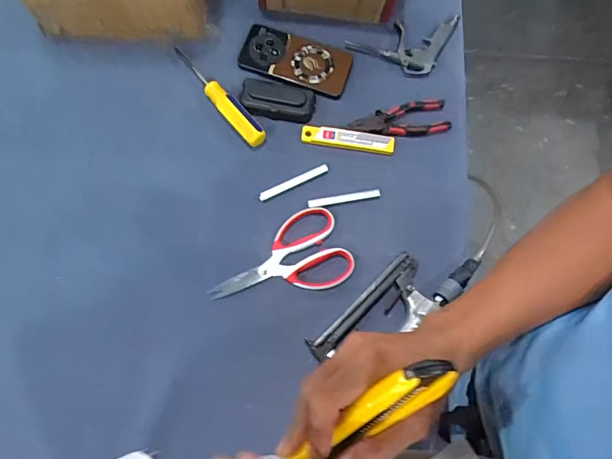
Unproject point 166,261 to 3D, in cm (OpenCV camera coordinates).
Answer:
(-18.3, 4.2, 54.5)

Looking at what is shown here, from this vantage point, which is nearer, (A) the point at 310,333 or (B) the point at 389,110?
(A) the point at 310,333

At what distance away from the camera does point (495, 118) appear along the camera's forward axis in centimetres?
145.7

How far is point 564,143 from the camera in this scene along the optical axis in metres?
1.47

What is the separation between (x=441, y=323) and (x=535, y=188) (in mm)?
1307

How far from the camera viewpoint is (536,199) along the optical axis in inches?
55.82

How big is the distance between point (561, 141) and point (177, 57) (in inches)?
54.48

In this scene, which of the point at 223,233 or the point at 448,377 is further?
the point at 223,233

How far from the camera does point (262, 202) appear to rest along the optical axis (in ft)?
1.90

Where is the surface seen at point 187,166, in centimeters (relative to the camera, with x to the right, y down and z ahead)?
(-16.6, -8.9, 58.5)

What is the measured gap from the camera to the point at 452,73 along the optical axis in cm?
64.4

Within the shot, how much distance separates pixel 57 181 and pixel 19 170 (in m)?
0.05

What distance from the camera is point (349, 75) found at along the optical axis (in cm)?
63.3

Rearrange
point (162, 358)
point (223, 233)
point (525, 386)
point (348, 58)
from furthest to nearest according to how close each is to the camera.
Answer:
1. point (348, 58)
2. point (223, 233)
3. point (162, 358)
4. point (525, 386)

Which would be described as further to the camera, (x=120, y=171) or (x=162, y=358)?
(x=120, y=171)

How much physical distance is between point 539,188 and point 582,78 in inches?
16.31

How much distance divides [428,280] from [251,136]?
0.32 meters

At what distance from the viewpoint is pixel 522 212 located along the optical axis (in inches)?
55.29

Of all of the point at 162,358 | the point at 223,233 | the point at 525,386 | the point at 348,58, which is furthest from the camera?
the point at 348,58

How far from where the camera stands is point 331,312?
21.42 inches

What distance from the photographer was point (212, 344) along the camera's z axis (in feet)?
1.71

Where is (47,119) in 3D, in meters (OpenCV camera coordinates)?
(-0.382, -0.162, 0.612)

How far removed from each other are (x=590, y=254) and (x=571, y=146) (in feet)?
4.48
